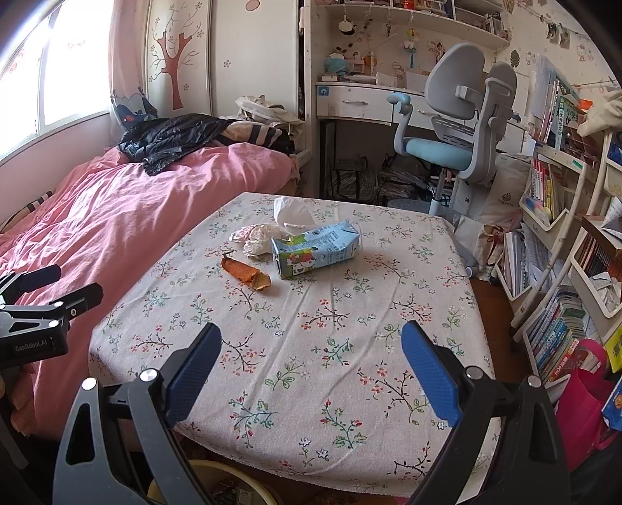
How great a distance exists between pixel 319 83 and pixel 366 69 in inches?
20.51

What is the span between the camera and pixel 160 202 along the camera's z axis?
44.3cm

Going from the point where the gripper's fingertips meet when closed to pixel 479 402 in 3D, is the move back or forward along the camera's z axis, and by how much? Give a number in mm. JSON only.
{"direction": "back", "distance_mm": 79}

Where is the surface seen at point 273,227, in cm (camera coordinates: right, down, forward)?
(-6.2, -5.6, 39.5)

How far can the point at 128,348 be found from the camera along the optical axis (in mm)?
218

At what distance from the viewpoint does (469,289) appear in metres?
0.306

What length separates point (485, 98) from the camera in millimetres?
466

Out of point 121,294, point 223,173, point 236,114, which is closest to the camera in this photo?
point 121,294

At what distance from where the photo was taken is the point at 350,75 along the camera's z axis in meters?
1.053

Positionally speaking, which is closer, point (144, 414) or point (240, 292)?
point (144, 414)

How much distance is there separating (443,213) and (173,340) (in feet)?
3.772

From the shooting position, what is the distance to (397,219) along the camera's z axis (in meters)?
0.483

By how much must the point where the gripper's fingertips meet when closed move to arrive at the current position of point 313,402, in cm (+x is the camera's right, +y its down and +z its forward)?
(0.1, 9.5, 6.5)

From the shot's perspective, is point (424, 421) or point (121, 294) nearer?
point (424, 421)

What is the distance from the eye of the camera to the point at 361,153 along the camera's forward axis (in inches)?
65.98

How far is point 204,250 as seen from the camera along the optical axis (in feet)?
1.291

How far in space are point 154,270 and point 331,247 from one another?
0.958 ft

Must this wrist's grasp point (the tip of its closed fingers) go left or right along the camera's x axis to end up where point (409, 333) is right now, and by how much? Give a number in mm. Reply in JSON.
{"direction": "right", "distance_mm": 46}

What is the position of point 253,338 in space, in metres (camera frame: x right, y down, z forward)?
(-0.065, 0.088, 0.257)

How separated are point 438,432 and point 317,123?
4.640ft

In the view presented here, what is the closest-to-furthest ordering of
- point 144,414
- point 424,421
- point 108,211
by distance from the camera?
point 144,414 → point 424,421 → point 108,211

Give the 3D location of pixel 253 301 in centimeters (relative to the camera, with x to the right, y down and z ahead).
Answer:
(-7.5, 5.3, 30.3)

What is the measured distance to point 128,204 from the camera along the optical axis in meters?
0.424

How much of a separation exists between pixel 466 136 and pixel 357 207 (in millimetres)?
561

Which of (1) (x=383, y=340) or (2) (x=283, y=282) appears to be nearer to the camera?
(1) (x=383, y=340)

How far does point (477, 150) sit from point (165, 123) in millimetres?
1438

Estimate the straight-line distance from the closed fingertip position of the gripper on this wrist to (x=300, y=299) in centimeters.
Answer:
17.8
